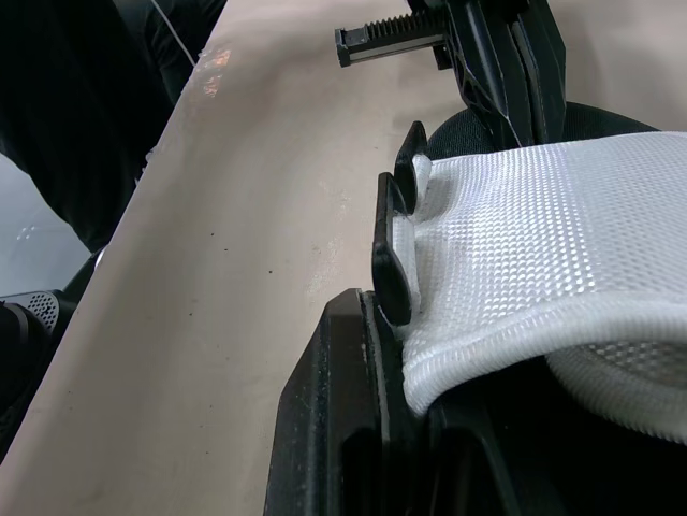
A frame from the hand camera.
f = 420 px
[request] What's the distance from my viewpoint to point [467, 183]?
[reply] 4 in.
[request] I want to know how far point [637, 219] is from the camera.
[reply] 3 in.
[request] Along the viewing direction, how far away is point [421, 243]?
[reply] 3 in.
